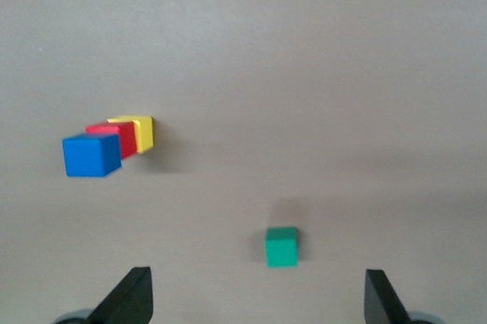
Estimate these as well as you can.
Suppose the picture is mirrored left-to-right. Is the yellow cube at (144,122) then to the right or left of the green cube at (280,239)?
Right.

If an object sitting exactly at the photo's centre swapped places with the yellow cube at (144,122), which way would that object move, right or left?
Left.

Would a robot be mistaken if it reported that the blue block at (92,155) appears left of the green cube at (280,239) in the camera image?
No.

